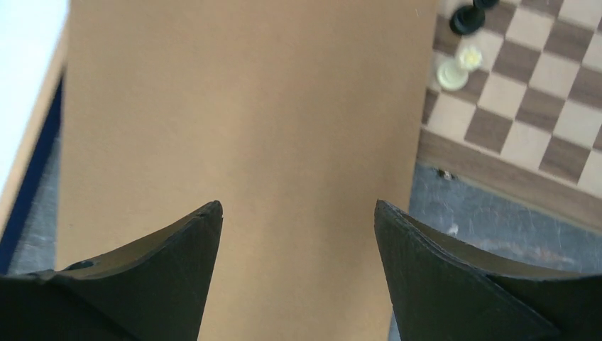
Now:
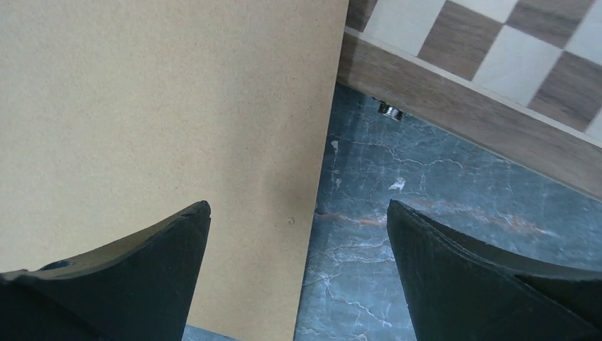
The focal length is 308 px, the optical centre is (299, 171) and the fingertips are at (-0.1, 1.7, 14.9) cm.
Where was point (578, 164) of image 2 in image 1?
[577, 205]
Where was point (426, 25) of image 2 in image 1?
[466, 121]
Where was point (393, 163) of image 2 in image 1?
[448, 214]
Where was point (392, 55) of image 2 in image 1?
[447, 139]
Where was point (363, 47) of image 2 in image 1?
[427, 134]
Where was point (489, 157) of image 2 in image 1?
[515, 207]
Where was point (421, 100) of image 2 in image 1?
[469, 167]
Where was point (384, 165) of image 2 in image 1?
[441, 216]
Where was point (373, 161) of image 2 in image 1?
[433, 213]
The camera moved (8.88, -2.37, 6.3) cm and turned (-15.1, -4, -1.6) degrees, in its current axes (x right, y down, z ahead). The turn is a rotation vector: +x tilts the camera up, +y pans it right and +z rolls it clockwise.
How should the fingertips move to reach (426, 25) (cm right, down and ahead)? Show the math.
Match in image 1: (466, 121)
Lens distortion: small
Without the rotation = (466, 121) rotated by (15.1, 4, 1.6) degrees = (513, 33)
Shift in x = 513 - 426 = 87 px
Pixels from centre = 513 - 299 = 214 px
Depth = (focal length * move right - pixels from centre * move ahead) / shift = (308 * 8.88 - 214 * 6.3) / 87 = (2735.04 - 1348.2) / 87 = 1386.84 / 87 = 15.9 cm
Right of the camera ≈ 6.7 cm
Down from the camera ≈ -7.7 cm
From the fingertips = (right, down, depth) - fingertips = (6.7, -7.7, 15.9) - (-0.1, 1.7, 14.9) = (6.8, -9.4, 1.0) cm
Is that point where the fingertips would close? no
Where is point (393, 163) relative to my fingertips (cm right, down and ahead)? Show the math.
Match in image 1: (448, 214)
Lens distortion: small
Without the rotation = (448, 214) rotated by (15.1, 4, 1.6) degrees = (475, 137)
Shift in x = 475 - 393 = 82 px
Pixels from centre = 475 - 299 = 176 px
Depth = (focal length * move right - pixels from centre * move ahead) / shift = (308 * 8.88 - 176 * 6.3) / 82 = (2735.04 - 1108.8) / 82 = 1626.24 / 82 = 19.8 cm
Right of the camera = (x - centre x) * depth / focal length = (393 - 299) * 19.8 / 308 = 6.0 cm
Down from the camera = (y - centre y) * depth / focal length = (163 - 171) * 19.8 / 308 = -0.5 cm
From the fingertips = (right, down, depth) - fingertips = (6.0, -0.5, 19.8) - (-0.1, 1.7, 14.9) = (6.1, -2.2, 4.9) cm
Is that point where the fingertips would close? no
